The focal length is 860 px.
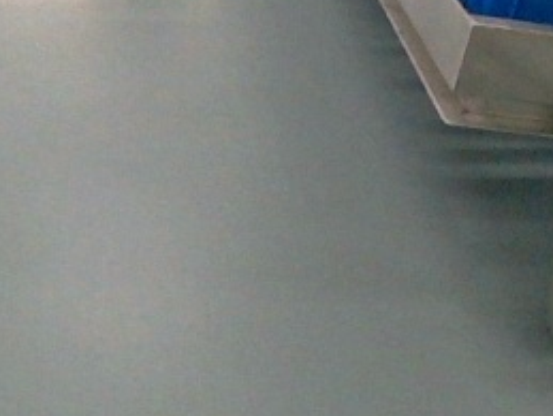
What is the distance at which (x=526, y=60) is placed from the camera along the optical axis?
804mm

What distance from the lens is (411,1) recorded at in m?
0.99

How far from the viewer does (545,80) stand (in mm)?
818

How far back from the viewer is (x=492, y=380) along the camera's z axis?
0.92 metres

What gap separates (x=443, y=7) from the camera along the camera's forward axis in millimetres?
868

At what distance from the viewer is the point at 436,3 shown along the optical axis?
89.4 centimetres

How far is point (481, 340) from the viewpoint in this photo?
981mm

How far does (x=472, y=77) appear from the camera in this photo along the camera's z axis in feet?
2.66
